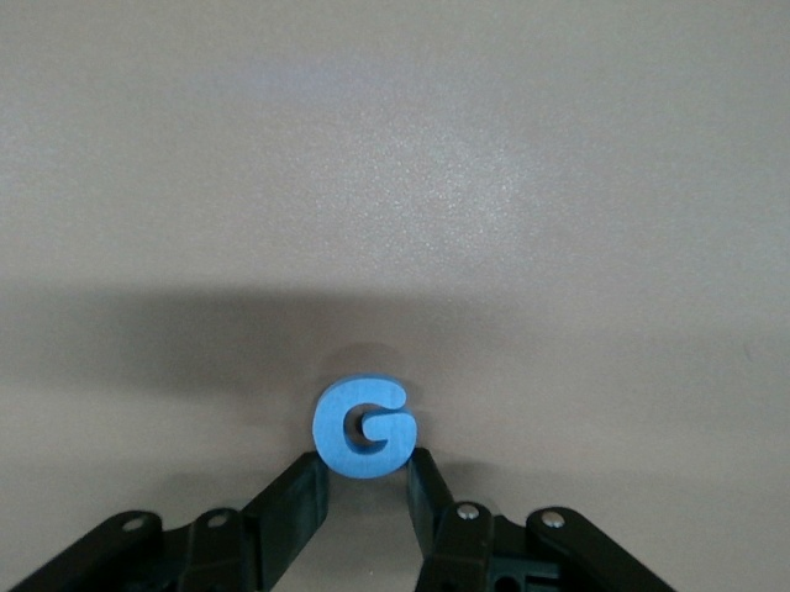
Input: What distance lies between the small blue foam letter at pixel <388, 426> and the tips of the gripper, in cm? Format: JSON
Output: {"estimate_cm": 3.0}
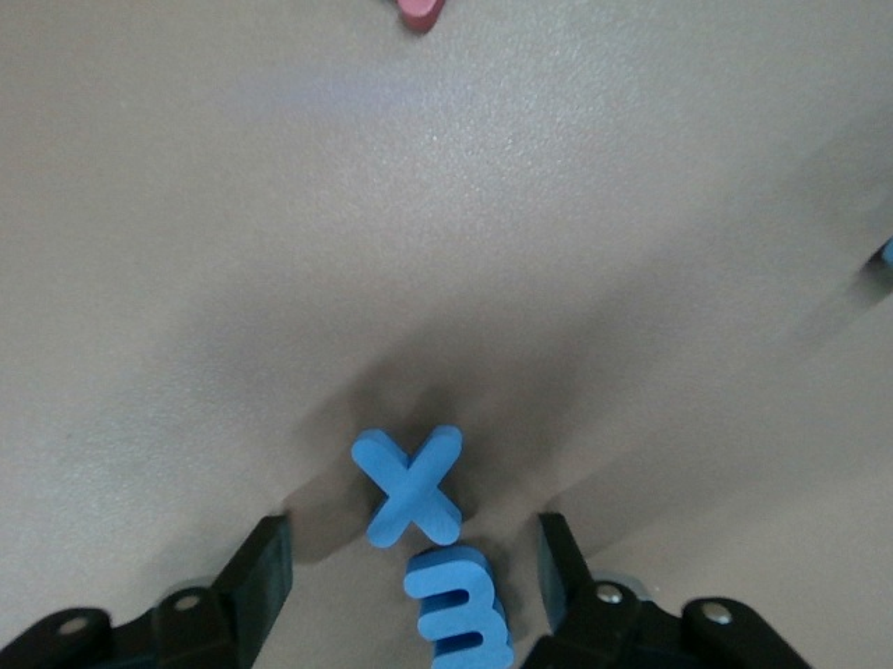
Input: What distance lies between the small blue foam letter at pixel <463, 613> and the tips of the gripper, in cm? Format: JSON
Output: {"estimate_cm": 2.8}
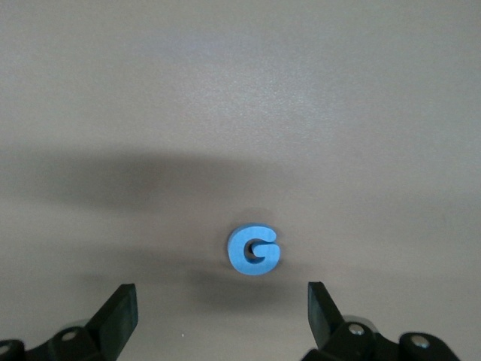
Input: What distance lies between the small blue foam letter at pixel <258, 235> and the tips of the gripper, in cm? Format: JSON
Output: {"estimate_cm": 3.6}
